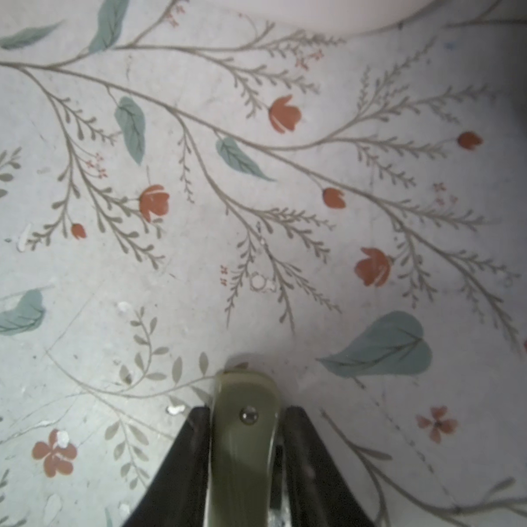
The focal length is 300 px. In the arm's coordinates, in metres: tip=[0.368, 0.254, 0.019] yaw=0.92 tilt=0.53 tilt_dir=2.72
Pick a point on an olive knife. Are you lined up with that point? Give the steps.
Olive knife: at (246, 397)
Spot straight below the gripper: (248, 427)
Error right in the image ≈ 0.000 m
Error up in the image ≈ 0.011 m
Image right, in the arm's axes = (cos(yaw), sin(yaw)) = (cos(0.92), sin(0.92)) = (0.606, 0.796)
Image up, in the arm's axes = (-sin(yaw), cos(yaw)) = (-0.796, 0.606)
Move = error right × image right + error up × image up = 0.000 × (0.606, 0.796) + 0.011 × (-0.796, 0.606) = (-0.009, 0.007) m
Target = tip + move = (0.368, 0.254) + (-0.009, 0.007) = (0.359, 0.261) m
Distance to move = √((-0.009)² + 0.007²) = 0.011 m
Lined up (within 0.02 m)? 0.011 < 0.02, so yes
